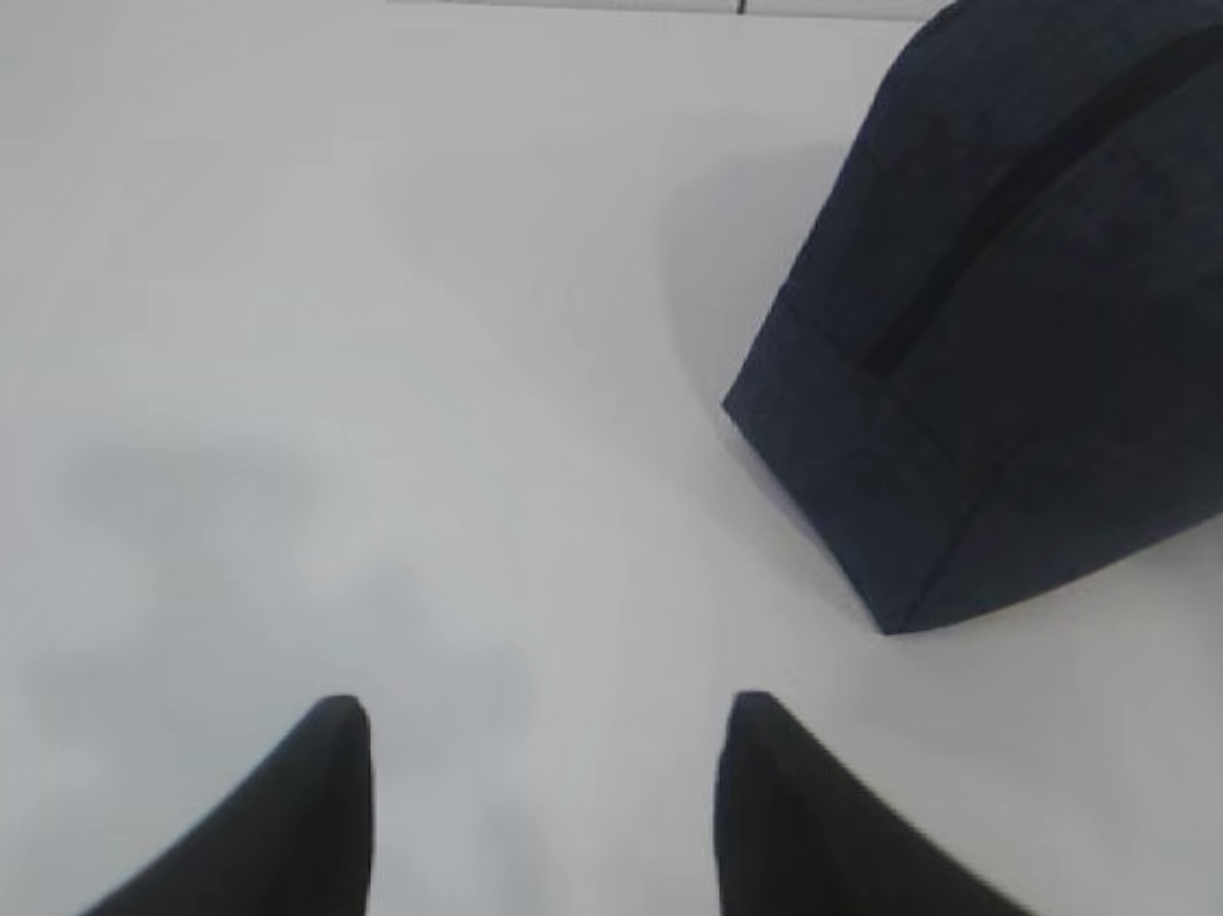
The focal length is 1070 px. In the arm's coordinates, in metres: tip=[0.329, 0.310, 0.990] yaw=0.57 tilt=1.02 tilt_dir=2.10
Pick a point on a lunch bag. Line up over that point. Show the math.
Lunch bag: pixel (1006, 328)
Going straight down, the gripper lands: below the image
Gap right in the image ≈ 0.130 m
Gap up in the image ≈ 0.164 m
Image right, in the arm's axes = (cos(yaw), sin(yaw)) = (cos(0.57), sin(0.57)) = (0.842, 0.540)
Image up, in the arm's axes = (-sin(yaw), cos(yaw)) = (-0.540, 0.842)
Move = gap right × image right + gap up × image up = 0.130 × (0.842, 0.540) + 0.164 × (-0.540, 0.842) = (0.021, 0.208) m
Goal = tip + move = (0.329, 0.310) + (0.021, 0.208) = (0.350, 0.518) m
Length of the move = √(0.021² + 0.208²) = 0.209 m
Lined up before the move (within 0.02 m)? 0.209 ≥ 0.02, so no
